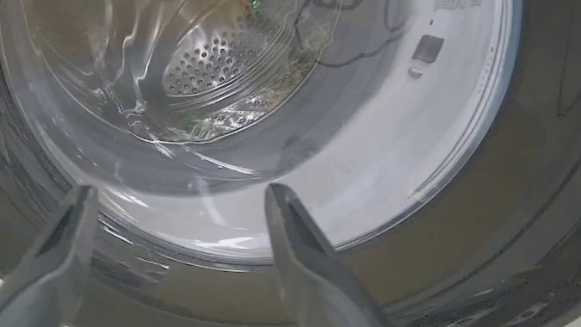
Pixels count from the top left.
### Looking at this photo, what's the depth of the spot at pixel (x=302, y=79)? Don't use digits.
forty-one centimetres

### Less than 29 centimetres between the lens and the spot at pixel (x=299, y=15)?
no

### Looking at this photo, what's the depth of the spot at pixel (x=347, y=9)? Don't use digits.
thirty-eight centimetres

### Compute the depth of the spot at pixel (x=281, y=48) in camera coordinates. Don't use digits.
thirty-nine centimetres

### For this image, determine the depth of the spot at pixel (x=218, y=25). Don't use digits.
thirty-six centimetres

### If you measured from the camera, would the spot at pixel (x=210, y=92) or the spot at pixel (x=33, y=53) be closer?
the spot at pixel (x=33, y=53)

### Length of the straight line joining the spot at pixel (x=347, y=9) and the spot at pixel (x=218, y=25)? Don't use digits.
eleven centimetres

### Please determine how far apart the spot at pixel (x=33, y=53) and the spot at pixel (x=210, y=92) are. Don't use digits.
sixteen centimetres

